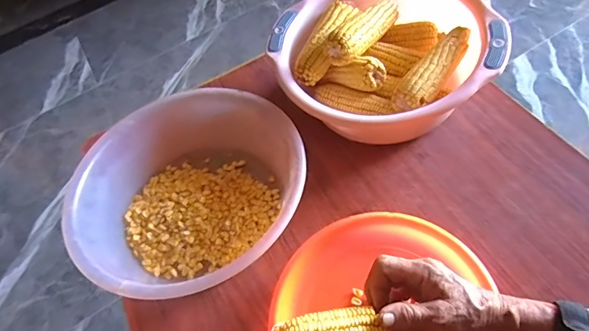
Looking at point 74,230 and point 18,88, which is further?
point 18,88

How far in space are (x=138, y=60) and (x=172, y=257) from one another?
4.064 ft

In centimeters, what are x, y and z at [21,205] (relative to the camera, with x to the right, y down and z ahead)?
(-79.1, 11.7, 127.1)

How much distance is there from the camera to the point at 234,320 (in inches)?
19.20

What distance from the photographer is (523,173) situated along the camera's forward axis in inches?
20.49

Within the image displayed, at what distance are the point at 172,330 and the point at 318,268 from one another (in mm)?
186

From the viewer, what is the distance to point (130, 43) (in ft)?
5.434

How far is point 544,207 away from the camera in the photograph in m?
0.491

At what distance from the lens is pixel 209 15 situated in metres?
1.704

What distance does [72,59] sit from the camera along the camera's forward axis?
1.635 metres

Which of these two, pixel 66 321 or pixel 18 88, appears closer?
pixel 66 321

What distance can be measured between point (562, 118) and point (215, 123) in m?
1.095

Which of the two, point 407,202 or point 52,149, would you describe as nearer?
point 407,202

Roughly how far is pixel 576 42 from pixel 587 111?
0.348 meters

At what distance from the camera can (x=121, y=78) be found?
1.539m

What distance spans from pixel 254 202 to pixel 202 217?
0.228 ft

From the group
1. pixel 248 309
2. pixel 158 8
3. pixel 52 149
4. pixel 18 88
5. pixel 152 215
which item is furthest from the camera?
pixel 158 8

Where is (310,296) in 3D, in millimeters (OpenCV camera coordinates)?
(18, 145, 460)

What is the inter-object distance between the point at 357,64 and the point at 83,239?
40.1cm

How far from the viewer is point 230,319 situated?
19.28 inches

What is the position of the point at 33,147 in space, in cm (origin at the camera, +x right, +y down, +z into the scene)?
(-83.3, -5.8, 140.0)

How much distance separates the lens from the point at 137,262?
539 millimetres

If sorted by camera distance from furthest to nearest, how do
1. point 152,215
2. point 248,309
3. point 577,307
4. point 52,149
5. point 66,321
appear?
point 52,149
point 66,321
point 152,215
point 248,309
point 577,307
